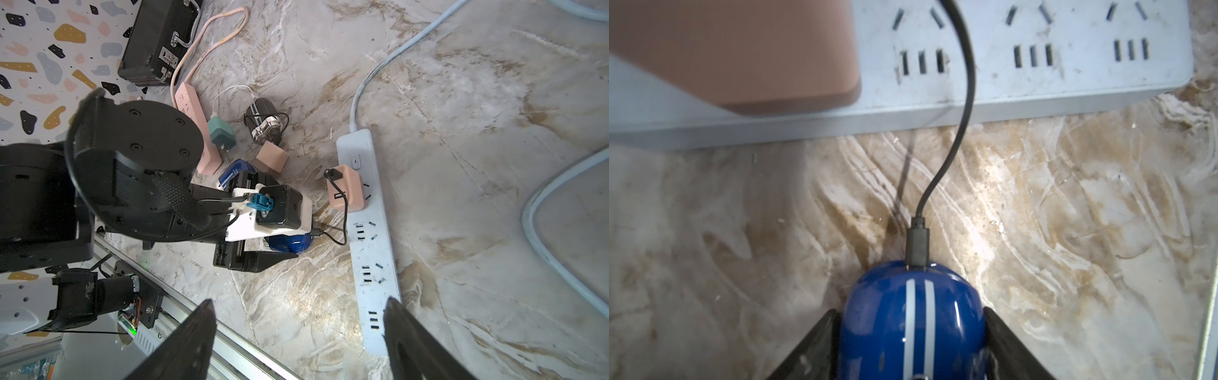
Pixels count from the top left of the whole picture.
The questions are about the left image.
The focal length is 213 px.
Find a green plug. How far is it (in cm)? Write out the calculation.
Location: (221, 133)
Edge pixels: (209, 136), (232, 129)
Size in the image = sqrt((232 - 209)**2 + (136 - 129)**2) = 24 px
Real size ~ 4.5 cm
Distance = focal length * real size / size in the image = 213 * 4.5 / 24 = 39.9 cm
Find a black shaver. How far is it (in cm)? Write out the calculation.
Location: (263, 123)
Edge pixels: (253, 102), (274, 144)
Size in the image = sqrt((274 - 253)**2 + (144 - 102)**2) = 47 px
Real size ~ 7.8 cm
Distance = focal length * real size / size in the image = 213 * 7.8 / 47 = 35.3 cm
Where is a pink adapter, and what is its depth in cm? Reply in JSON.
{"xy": [354, 195], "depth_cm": 21.3}
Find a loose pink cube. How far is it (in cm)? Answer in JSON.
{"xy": [271, 157], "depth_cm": 32.5}
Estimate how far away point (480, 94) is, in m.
0.23
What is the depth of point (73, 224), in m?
0.16
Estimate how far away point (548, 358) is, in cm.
17.8
